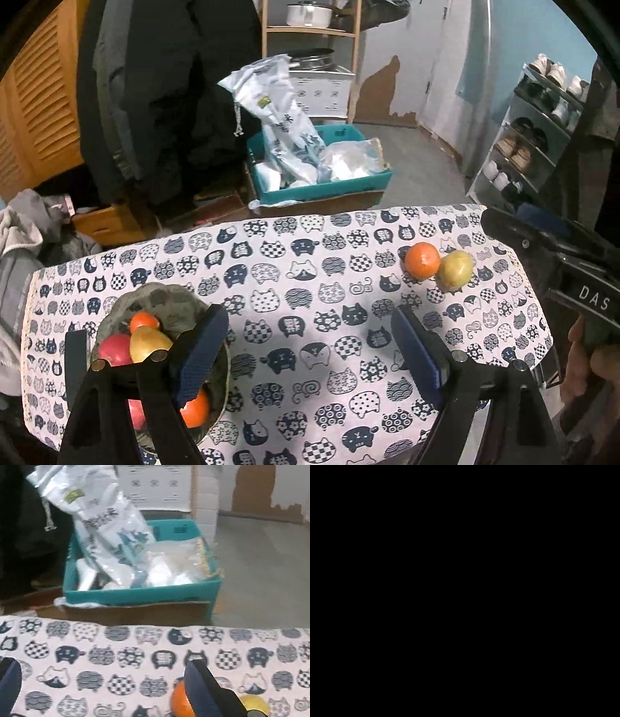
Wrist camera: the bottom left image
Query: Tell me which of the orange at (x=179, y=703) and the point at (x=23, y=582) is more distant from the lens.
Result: That's the point at (x=23, y=582).
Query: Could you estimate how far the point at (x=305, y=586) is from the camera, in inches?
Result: Maybe 44.8in.
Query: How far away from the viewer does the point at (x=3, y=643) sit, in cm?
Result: Approximately 37.7cm.
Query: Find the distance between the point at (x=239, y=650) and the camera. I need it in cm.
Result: Close to 39.9cm.
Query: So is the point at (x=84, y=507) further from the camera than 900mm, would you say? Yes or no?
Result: No
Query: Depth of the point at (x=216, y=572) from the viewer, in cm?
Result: Roughly 57.4cm from the viewpoint.
